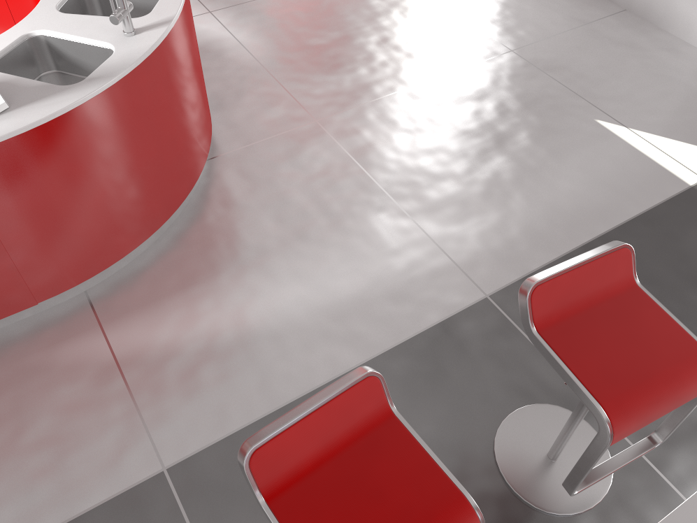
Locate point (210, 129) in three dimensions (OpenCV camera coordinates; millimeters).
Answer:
(-731, -700, 3271)

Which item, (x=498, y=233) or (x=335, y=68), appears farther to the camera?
(x=335, y=68)

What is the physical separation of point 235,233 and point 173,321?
56 centimetres

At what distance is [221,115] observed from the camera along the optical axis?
3.60m

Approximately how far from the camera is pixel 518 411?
237cm

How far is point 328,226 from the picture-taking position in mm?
3015

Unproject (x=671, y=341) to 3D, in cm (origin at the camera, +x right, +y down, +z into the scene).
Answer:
(89, 22, 171)

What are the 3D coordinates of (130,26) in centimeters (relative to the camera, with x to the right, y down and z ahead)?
(-86, -93, 244)

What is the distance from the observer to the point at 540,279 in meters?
1.70

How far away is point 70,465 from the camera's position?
2210 millimetres

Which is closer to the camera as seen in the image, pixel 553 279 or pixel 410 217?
pixel 553 279

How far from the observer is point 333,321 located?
264 cm

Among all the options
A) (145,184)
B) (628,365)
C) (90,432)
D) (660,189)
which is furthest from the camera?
(660,189)

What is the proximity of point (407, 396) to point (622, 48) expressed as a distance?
121 inches

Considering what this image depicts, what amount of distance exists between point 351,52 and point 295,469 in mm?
3225

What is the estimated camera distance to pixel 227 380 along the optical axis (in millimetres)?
2447

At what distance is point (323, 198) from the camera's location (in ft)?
10.3

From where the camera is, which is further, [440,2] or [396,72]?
[440,2]

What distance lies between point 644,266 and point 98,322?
2450mm

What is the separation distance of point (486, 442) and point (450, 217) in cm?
118

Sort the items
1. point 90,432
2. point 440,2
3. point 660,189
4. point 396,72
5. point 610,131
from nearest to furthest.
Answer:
1. point 90,432
2. point 660,189
3. point 610,131
4. point 396,72
5. point 440,2

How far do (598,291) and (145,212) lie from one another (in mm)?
1888

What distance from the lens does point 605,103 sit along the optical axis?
3733mm
